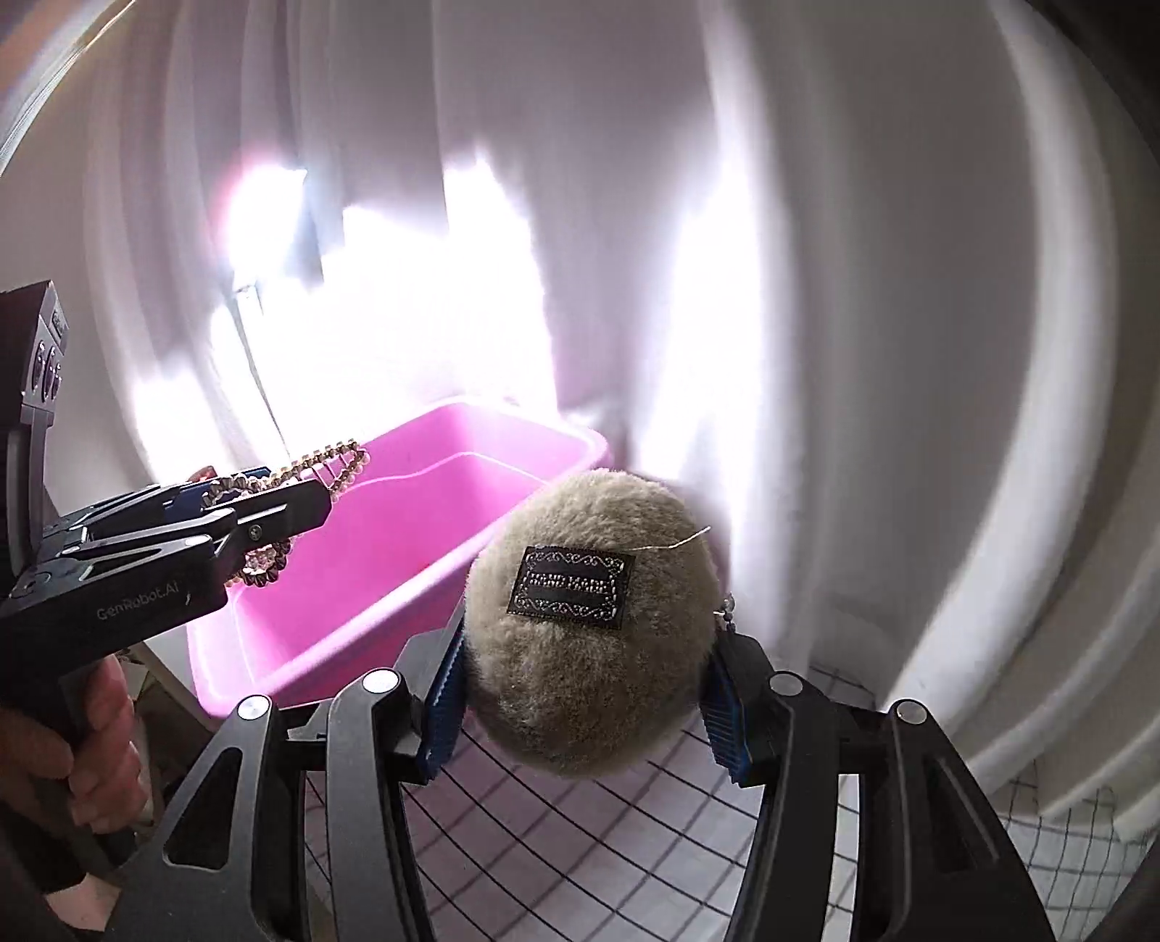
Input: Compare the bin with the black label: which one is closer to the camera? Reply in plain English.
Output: The black label is the nearer one.
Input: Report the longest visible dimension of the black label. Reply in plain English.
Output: Around 0.023 m long.
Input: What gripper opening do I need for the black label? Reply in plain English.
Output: About 0.015 m across.
